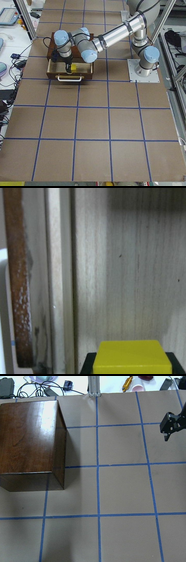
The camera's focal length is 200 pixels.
Relative to the gripper, how far over to the left or right is the open drawer at (147, 274)? A rough figure will do.
right: 16 millimetres
how much distance between gripper fingers and the block at (130, 364)
a) 19 millimetres
b) 31 millimetres
c) 11 millimetres
b
Before grasping, in my camera's picture, do I need to go up or down to point straight at the open drawer at (147, 274)?
a) down
b) up
b
